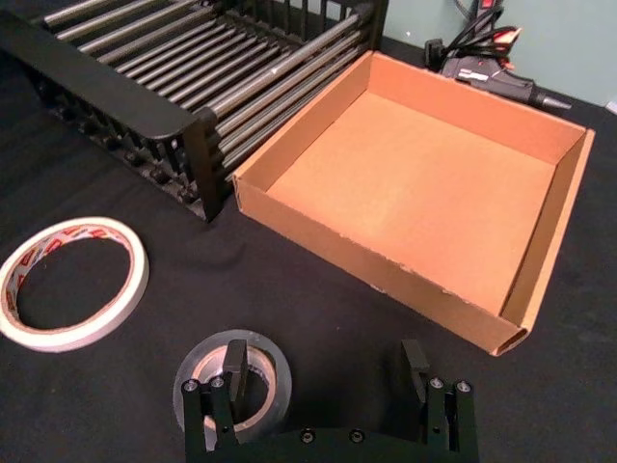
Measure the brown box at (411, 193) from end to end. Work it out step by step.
Physical size ≈ 20.2 cm
Opposite edges: (268, 141), (558, 248)
Apparent size = √((558 - 268)² + (248 - 141)²) = 309 px
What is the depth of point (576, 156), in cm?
28.1
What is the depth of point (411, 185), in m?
0.306
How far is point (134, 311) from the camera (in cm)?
23.7
